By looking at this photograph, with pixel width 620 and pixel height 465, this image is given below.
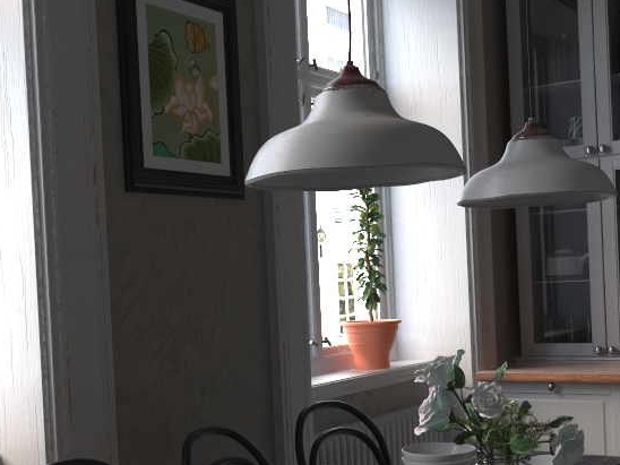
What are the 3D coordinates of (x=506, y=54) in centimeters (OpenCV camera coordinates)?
(95, -86, 499)

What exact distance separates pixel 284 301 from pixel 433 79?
5.83 ft

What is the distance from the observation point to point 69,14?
8.02 ft

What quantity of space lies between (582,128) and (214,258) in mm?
2373

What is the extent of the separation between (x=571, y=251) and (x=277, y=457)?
2123 mm

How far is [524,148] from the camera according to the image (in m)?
2.44

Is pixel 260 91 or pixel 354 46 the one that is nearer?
pixel 260 91

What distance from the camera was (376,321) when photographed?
4116mm

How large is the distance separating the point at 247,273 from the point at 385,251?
1.67 m

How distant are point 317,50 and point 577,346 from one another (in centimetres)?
715

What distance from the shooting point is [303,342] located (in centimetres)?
323

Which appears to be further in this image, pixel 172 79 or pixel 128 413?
pixel 172 79

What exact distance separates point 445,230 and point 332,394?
1102 millimetres

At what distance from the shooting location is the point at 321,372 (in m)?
4.06

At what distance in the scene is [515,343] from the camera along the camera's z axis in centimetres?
489

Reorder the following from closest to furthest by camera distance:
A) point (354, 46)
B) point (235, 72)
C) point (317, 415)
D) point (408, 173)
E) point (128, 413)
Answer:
point (408, 173) → point (128, 413) → point (235, 72) → point (317, 415) → point (354, 46)

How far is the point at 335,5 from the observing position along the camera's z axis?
38.1 feet

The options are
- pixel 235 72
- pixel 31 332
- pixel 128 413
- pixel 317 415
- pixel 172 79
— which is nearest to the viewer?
pixel 31 332

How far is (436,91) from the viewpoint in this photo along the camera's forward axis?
4.55 meters

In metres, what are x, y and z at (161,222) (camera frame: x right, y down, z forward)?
(-0.41, -0.03, 2.72)

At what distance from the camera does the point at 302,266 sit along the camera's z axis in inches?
128

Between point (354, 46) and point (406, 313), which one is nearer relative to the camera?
point (406, 313)

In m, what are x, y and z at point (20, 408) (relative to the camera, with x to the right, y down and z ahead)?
(-0.69, 0.42, 2.35)
